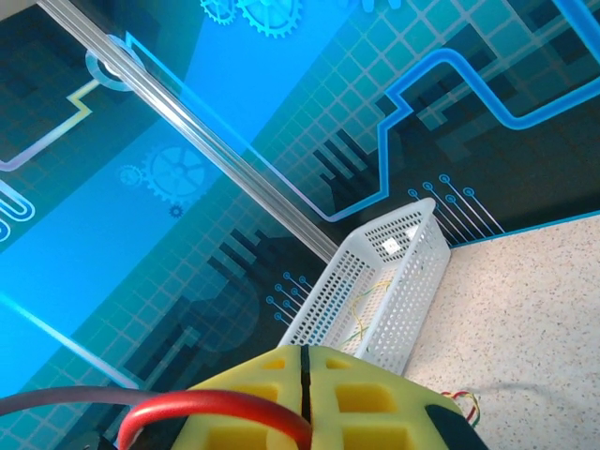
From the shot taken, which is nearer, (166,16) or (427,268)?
(427,268)

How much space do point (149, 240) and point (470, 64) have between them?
0.67m

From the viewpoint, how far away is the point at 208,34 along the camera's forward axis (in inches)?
25.48

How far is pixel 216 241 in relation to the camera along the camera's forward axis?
0.84 meters

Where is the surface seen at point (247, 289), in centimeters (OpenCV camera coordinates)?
(-12.3, 13.9, 84.8)

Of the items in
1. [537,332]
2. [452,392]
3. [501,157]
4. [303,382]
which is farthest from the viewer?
[501,157]

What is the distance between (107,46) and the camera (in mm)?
789

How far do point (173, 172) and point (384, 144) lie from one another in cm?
48.4

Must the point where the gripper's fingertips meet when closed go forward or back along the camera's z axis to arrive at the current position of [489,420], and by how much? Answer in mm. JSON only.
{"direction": "forward", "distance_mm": 292}

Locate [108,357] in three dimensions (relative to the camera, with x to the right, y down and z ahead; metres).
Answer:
(-0.369, 0.246, 0.695)

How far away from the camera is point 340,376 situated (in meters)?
0.07

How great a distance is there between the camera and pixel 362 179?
27.74 inches

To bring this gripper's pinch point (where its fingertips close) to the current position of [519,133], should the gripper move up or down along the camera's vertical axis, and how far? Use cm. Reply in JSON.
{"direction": "up", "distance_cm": 15.8}

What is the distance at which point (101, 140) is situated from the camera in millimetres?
780

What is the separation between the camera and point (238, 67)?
66.7 cm

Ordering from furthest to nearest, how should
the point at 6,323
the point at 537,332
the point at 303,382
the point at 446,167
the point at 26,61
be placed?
the point at 26,61 > the point at 6,323 > the point at 446,167 > the point at 537,332 > the point at 303,382

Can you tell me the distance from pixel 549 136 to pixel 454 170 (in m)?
0.14

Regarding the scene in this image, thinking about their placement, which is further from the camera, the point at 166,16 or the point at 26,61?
the point at 26,61

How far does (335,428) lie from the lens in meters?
0.06

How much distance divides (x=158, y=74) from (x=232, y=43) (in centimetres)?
27.5

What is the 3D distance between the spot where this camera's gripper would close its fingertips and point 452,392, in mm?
433

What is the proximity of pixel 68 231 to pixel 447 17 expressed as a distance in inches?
28.93

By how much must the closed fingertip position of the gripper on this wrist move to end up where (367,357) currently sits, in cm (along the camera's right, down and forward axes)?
(8.5, 13.3, 38.4)

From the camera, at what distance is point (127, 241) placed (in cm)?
75.8

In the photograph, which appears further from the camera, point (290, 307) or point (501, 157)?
point (290, 307)

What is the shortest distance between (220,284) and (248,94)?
0.41m

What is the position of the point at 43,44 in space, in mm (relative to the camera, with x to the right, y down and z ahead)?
(-545, -390, 768)
